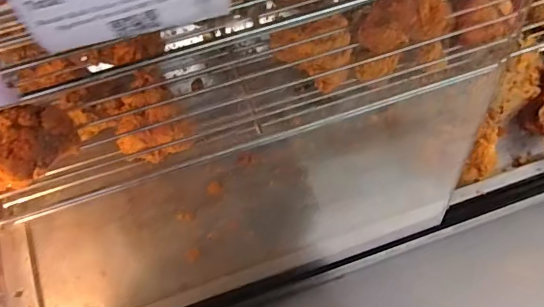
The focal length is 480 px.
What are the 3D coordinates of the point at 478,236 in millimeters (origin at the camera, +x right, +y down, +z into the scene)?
(426, 171, 992)

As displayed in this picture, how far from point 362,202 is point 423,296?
0.578 meters

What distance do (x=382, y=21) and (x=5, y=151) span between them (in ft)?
1.101

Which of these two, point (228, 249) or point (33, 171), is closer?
point (33, 171)

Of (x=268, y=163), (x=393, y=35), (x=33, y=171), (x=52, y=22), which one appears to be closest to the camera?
(x=52, y=22)

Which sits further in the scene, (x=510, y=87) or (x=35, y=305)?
(x=510, y=87)

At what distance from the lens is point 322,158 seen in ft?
1.895

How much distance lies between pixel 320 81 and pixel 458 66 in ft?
0.519

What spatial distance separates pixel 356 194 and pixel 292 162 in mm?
85

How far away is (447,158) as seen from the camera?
53.7 centimetres

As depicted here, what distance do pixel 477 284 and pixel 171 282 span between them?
73.3cm

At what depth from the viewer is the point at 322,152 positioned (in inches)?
22.81

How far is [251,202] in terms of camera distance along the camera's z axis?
1.839 ft

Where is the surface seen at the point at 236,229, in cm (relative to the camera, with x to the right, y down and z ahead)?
(-4.1, 8.7, 54.9)

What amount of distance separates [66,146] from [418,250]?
81.6 cm

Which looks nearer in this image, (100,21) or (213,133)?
(100,21)

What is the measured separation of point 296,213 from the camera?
0.561 metres

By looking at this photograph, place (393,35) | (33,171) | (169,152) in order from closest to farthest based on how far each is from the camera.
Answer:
(33,171)
(393,35)
(169,152)

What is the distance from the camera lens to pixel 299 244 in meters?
0.547

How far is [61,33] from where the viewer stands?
0.616 feet

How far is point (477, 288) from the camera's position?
100.3 cm

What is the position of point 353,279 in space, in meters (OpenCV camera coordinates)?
(0.175, 0.271, 1.033)

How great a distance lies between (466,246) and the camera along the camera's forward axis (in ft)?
3.293
